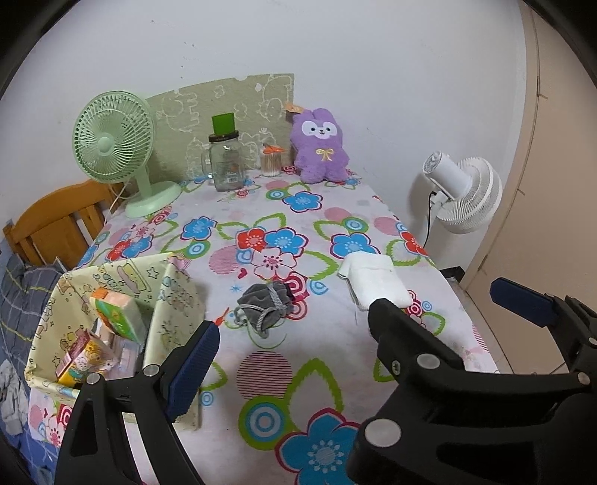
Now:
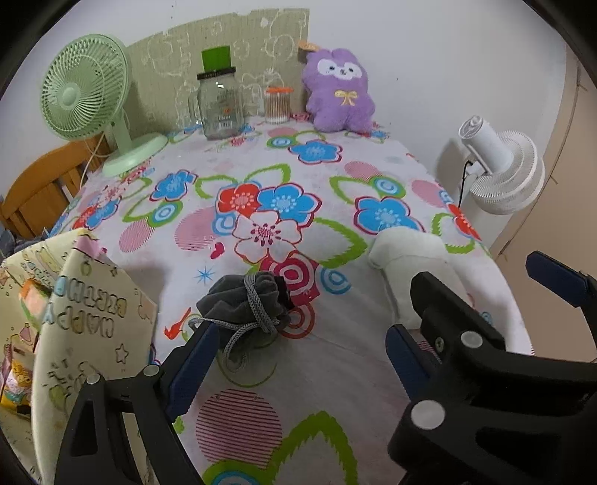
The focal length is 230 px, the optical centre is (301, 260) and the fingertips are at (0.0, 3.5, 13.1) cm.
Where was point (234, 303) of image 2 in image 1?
[261, 297]
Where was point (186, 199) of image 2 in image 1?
[211, 239]
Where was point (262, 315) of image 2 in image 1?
[278, 302]
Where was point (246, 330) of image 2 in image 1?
[271, 310]
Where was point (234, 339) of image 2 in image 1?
[262, 317]
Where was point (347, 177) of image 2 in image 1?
[325, 221]
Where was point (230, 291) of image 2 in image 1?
[258, 291]
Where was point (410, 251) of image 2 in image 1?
[365, 266]
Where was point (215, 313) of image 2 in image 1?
[251, 302]
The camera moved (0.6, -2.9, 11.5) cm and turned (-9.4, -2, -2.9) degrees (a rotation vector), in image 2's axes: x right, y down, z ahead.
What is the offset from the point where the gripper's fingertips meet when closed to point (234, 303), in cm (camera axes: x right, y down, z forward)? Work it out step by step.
Match in image 1: (261, 297)
Lens distortion: small
Without the rotation = (261, 297) rotated by (9.4, 2, 2.9) degrees = (269, 257)
Parallax in y = 257 - 303 = -46 px
Pixels from centre = 257 - 260 = -3 px
Depth = (focal length * move down - pixels from centre * move ahead) / parallax = (230 * (-2.9) - (-3) * 11.5) / (-46) = (-667 - (-34.5)) / (-46) = -632.5 / (-46) = 13.8 cm
Right of the camera ~ -4.2 cm
Down from the camera ~ 2.7 cm
Offset = (right, down, depth) - fingertips = (-4.2, 2.7, 13.8) - (0.0, 3.5, 13.1) = (-4.2, -0.8, 0.7) cm
If I closed now, would that point be between the fingertips? maybe
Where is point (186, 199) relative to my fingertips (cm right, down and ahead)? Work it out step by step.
Match in image 1: (211, 239)
Lens distortion: too large to triangulate
Depth by eye ~ 25.1 cm
Right of the camera ~ -14.2 cm
Down from the camera ~ -7.5 cm
Offset = (right, down, depth) - fingertips = (-14.2, -7.5, 25.1) - (0.0, 3.5, 13.1) = (-14.2, -11.0, 12.0) cm
If I closed now, would that point be between the fingertips? no
